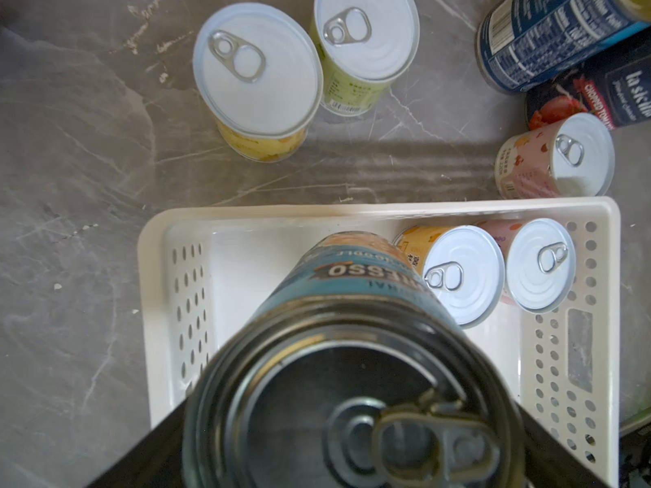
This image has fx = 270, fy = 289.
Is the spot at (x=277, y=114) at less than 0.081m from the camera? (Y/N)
N
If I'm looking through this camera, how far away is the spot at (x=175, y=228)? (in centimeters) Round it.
15cm
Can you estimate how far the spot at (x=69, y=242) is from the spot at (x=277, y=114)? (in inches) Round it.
7in
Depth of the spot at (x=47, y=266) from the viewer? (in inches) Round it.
8in
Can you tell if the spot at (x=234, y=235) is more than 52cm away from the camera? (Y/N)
N
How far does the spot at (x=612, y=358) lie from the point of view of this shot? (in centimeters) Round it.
21cm
